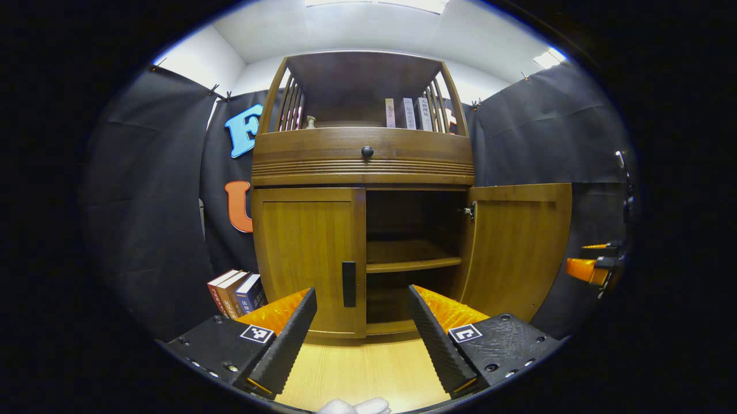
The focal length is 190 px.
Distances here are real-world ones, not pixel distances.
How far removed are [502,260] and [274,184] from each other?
497 millimetres

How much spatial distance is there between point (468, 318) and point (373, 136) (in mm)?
392

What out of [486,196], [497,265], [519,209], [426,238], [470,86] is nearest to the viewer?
[519,209]

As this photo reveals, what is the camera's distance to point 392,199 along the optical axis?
71.8cm

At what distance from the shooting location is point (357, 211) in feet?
1.241

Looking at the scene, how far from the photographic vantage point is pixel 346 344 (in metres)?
0.439

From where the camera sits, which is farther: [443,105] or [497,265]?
[443,105]

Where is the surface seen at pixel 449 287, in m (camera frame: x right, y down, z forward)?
(0.246, 0.262, 0.450)

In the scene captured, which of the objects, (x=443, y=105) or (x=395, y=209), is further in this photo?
(x=395, y=209)

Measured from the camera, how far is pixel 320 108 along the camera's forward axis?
68.3 cm

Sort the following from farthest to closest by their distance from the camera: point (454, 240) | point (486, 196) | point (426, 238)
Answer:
1. point (426, 238)
2. point (454, 240)
3. point (486, 196)

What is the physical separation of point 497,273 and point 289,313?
367 mm

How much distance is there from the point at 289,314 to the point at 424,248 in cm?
50.1

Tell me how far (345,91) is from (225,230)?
0.943m

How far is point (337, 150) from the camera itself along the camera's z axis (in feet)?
1.214

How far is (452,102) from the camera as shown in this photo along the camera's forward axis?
409mm

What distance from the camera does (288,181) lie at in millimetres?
360

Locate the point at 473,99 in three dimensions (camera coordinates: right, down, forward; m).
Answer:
(0.801, -0.923, 0.956)

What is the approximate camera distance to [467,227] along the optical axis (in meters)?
0.392

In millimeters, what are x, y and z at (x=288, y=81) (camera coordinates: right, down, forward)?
(-265, -500, 447)

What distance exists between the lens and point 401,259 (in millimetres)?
446

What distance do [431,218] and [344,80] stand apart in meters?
0.691

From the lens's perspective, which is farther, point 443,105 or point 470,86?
point 470,86
